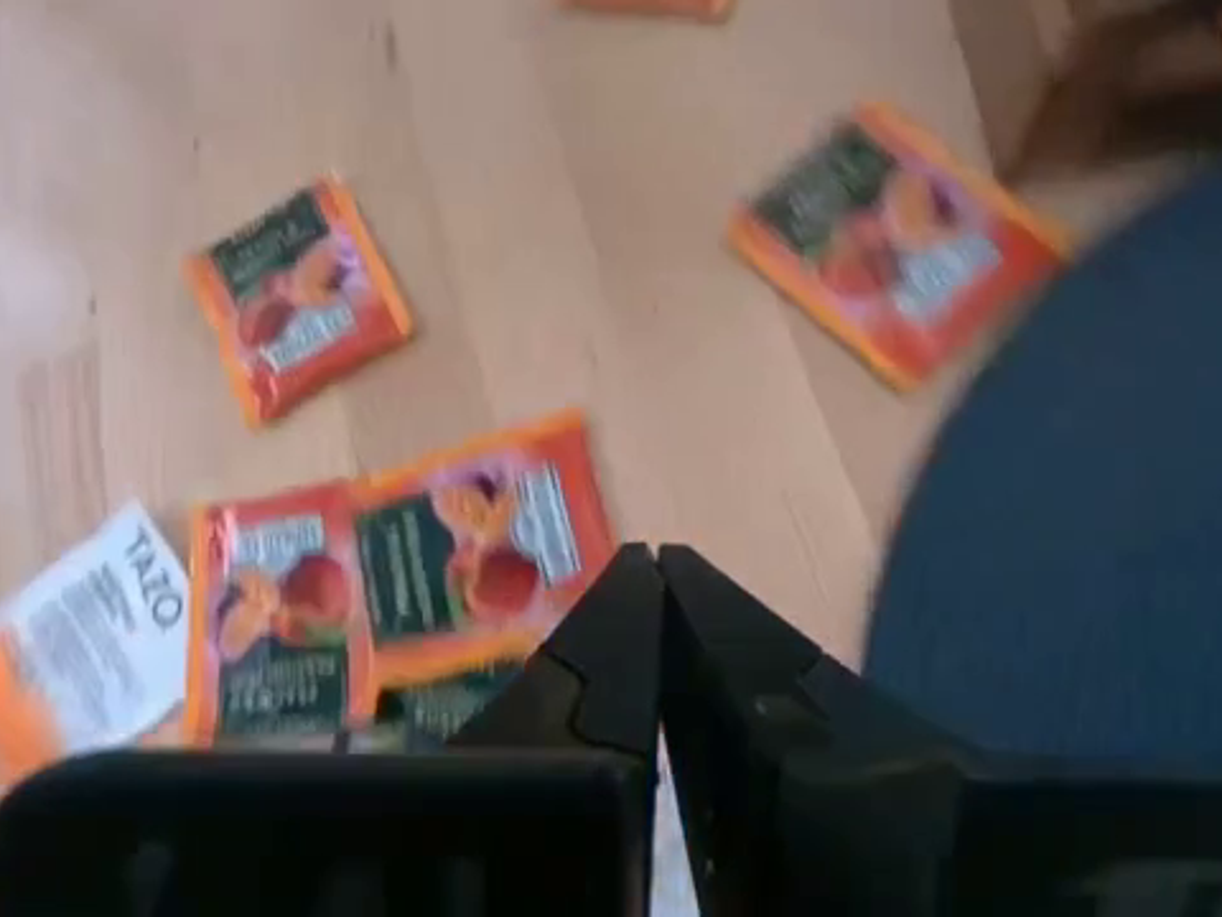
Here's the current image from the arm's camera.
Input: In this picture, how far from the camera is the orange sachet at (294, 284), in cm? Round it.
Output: 29 centimeters
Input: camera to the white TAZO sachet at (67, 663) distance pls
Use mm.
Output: 259 millimeters
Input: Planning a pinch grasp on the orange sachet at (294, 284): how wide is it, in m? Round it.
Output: 0.06 meters
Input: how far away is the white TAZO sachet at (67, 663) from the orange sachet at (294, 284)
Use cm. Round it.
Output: 14 centimeters
